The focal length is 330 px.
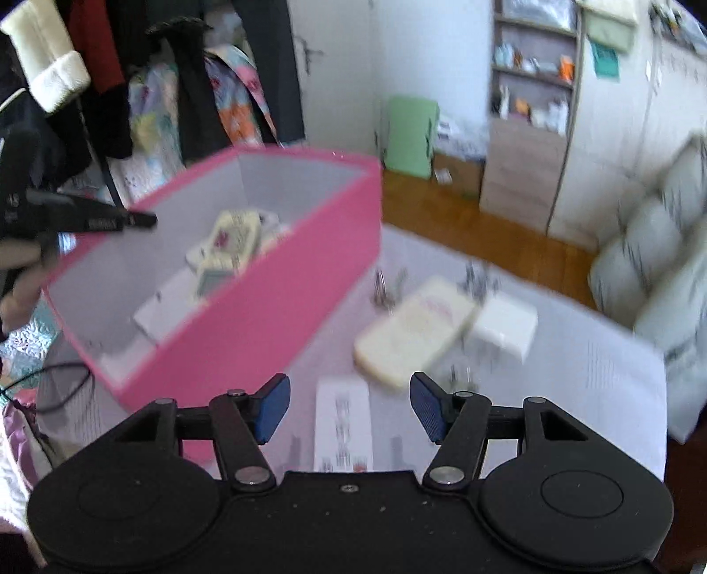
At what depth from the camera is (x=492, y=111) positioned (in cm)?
151.0

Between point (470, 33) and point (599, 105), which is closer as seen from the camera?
point (599, 105)

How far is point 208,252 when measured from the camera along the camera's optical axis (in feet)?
1.098

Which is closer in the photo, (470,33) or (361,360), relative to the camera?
(361,360)

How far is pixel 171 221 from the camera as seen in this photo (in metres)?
0.327

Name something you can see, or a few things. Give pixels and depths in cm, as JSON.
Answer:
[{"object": "pink box", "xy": [248, 309], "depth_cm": 19.5}, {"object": "white block", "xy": [508, 327], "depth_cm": 25.0}, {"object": "white printed strip", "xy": [343, 424], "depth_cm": 22.5}]

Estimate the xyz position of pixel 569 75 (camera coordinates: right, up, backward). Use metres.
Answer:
(1.147, 1.205, -1.111)

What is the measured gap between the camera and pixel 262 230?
0.386m

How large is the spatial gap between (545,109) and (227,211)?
1.853 m

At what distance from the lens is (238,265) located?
0.325m

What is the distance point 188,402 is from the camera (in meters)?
0.169

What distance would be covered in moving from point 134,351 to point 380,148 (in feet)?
8.018

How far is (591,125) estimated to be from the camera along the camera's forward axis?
44.92 inches

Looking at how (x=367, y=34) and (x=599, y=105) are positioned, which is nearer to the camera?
(x=599, y=105)

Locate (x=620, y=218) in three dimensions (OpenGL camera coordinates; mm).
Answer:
(969, 312, -856)

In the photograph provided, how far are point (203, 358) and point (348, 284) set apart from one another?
0.172 metres

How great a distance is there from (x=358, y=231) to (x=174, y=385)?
0.204 meters

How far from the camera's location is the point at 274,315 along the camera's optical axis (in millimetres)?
221
